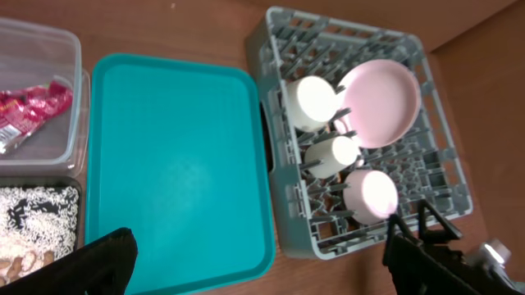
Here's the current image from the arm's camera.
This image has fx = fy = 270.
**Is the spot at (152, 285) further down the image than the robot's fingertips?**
yes

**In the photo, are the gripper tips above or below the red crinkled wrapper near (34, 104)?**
below

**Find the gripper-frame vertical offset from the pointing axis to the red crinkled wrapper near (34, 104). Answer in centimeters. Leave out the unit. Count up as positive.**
-3.9

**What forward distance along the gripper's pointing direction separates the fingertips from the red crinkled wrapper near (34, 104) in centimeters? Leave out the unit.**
30.0

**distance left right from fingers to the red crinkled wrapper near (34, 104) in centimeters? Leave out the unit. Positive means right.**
-33.3

